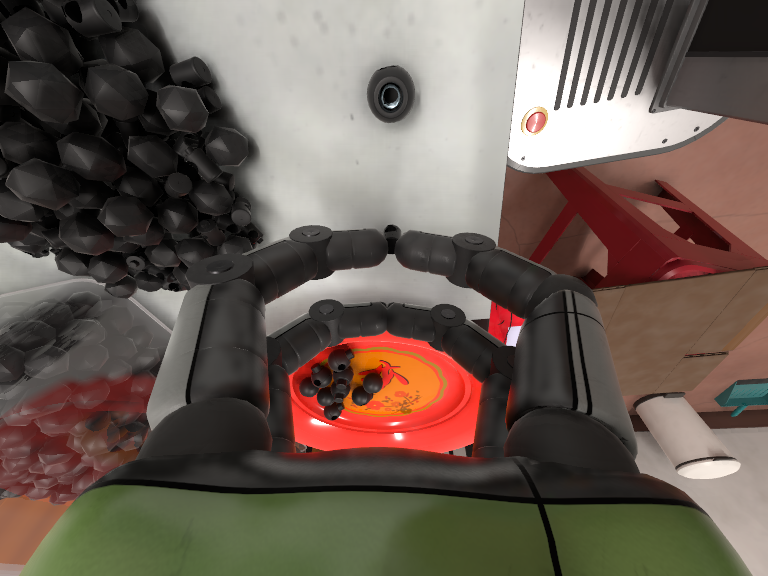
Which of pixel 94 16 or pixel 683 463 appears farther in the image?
pixel 683 463

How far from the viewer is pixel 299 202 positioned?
147 mm

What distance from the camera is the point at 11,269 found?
0.18 m

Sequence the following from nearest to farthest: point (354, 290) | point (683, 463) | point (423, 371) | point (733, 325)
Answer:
point (354, 290) → point (423, 371) → point (733, 325) → point (683, 463)

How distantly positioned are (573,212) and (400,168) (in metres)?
0.74

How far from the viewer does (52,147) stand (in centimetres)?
10.0

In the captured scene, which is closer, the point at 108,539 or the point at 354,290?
the point at 108,539

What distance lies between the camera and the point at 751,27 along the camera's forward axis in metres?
0.34

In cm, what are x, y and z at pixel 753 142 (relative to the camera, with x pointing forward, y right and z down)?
(73.2, 100.6, -39.6)

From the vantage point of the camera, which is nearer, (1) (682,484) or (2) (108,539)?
(2) (108,539)

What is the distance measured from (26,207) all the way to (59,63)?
5.5 cm

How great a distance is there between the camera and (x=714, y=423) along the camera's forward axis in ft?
5.45

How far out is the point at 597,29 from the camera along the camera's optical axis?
421 millimetres

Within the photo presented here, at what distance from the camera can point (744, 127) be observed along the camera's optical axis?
0.71 metres

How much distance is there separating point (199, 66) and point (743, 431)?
2.86 m

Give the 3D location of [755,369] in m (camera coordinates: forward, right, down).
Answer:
(1.405, 1.941, 0.426)

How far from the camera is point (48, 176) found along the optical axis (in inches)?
3.67

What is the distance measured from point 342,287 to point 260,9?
0.444 ft

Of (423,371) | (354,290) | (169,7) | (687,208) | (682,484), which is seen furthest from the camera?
(682,484)

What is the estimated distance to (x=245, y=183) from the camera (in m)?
0.14

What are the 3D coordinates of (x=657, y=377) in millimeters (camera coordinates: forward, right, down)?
(678, 690, 226)

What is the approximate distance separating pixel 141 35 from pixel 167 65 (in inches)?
0.49

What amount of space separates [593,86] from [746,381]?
209.6cm
